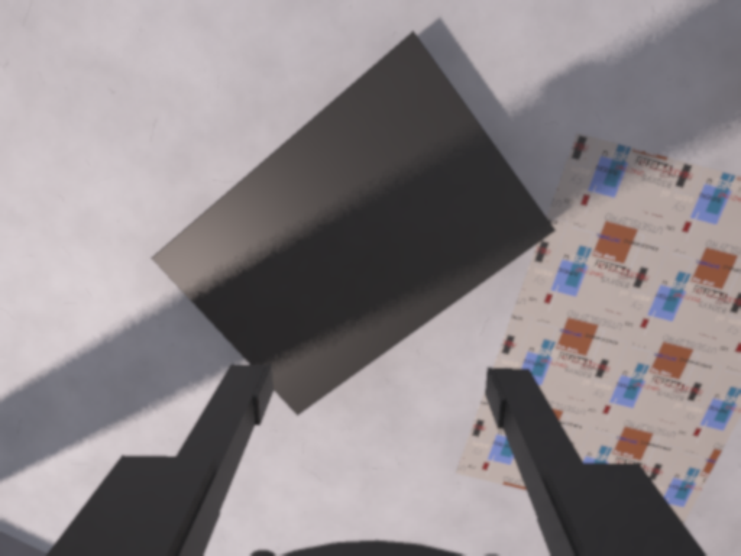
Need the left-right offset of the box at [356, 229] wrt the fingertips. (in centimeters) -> left by 1.6
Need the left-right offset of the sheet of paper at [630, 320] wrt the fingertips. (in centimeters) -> right by 19.8
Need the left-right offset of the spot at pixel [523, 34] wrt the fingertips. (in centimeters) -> right by 9.7
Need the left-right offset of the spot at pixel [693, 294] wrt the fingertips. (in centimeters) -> right by 24.4
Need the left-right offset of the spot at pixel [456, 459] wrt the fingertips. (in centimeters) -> right by 6.8
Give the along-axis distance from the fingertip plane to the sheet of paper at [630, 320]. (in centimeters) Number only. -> 22.0
